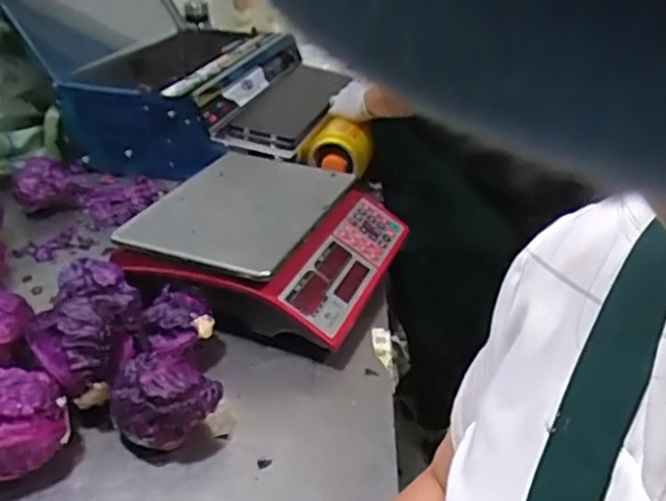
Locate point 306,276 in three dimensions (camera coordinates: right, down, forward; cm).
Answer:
(-3.1, 3.1, 77.0)

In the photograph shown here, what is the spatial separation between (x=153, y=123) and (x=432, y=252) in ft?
1.676

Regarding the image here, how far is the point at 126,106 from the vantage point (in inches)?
40.52

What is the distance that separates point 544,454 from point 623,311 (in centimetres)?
6.3

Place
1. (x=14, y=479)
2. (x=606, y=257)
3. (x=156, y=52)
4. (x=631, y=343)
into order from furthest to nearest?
(x=156, y=52) → (x=14, y=479) → (x=606, y=257) → (x=631, y=343)

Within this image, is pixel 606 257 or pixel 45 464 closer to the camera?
pixel 606 257

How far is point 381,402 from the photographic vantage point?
0.691 meters

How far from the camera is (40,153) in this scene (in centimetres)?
107.2

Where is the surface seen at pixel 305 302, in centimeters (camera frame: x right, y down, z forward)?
(-3.2, 6.1, 75.1)

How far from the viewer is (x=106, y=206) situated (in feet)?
3.394

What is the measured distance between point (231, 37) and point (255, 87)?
0.735 feet

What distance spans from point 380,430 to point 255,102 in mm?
771

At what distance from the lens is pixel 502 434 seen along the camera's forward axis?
269 millimetres

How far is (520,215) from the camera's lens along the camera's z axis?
100.2 cm

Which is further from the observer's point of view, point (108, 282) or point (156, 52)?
point (156, 52)

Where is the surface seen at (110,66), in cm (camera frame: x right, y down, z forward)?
(-41.6, -34.4, 119.7)

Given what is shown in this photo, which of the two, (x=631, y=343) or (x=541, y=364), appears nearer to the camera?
(x=631, y=343)

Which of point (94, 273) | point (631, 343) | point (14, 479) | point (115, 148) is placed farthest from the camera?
point (115, 148)

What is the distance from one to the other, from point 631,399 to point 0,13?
105.5 cm

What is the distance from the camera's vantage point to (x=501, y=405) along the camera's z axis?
0.903 ft

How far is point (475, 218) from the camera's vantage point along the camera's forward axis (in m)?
1.021

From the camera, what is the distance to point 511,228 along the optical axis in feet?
3.324

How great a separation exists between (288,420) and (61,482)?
220mm
